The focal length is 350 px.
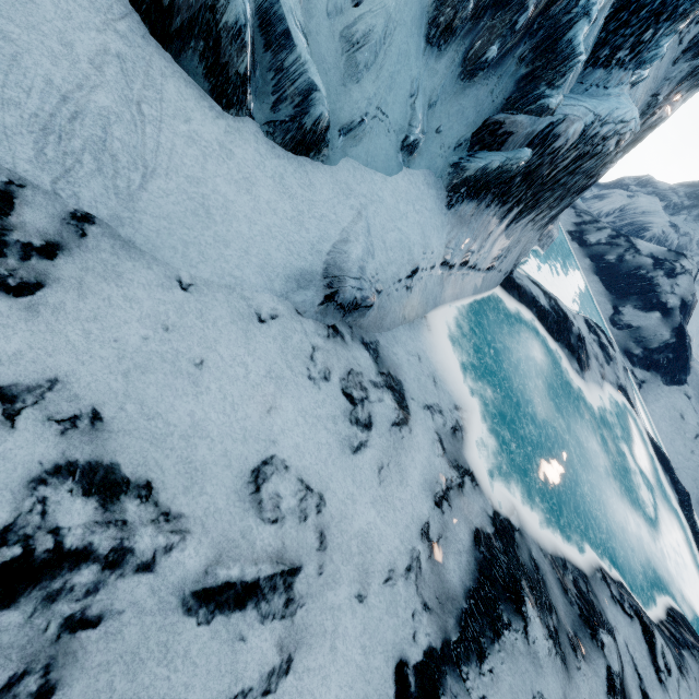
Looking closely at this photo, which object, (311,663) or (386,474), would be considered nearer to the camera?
(311,663)

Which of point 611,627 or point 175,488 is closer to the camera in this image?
point 175,488

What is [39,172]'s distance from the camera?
4.11 m

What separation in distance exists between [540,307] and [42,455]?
18.9m

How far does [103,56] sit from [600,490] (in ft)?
64.0

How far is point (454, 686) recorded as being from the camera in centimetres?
524

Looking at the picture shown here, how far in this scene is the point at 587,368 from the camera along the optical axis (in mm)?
18828

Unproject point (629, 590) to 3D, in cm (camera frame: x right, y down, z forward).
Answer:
(975, 838, 1216)

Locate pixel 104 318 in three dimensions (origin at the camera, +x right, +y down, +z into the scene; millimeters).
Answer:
(-2932, -372, 4180)

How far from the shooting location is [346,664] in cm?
462

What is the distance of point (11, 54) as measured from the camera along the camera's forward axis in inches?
157

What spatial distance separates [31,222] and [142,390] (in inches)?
87.6

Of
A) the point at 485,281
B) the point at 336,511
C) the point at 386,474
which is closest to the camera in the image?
the point at 336,511

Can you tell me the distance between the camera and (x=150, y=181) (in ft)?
16.0

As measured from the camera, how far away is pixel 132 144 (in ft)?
15.6

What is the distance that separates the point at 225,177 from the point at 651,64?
13339 millimetres

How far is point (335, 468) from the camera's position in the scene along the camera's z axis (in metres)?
5.60

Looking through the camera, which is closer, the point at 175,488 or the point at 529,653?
the point at 175,488

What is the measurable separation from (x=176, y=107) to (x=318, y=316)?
3758 millimetres

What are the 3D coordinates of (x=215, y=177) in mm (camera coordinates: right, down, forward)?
(-2095, -2694, 5473)

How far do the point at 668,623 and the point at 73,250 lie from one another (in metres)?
20.8

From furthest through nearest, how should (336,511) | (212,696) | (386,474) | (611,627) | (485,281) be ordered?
1. (485,281)
2. (611,627)
3. (386,474)
4. (336,511)
5. (212,696)

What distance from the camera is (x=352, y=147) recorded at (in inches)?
292
